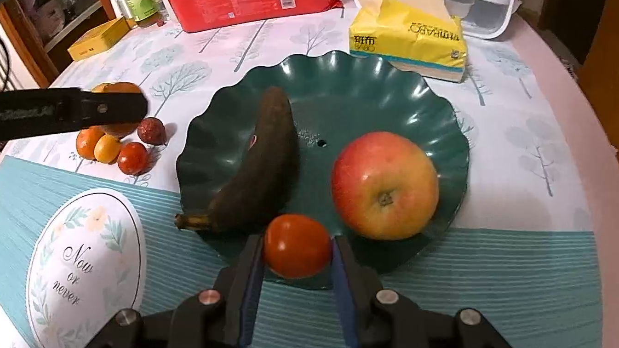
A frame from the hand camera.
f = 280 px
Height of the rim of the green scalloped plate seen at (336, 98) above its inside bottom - 2.0 cm
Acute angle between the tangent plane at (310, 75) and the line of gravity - 63°
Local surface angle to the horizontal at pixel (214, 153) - 25°
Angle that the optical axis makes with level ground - 55°
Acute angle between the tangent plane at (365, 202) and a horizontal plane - 42°
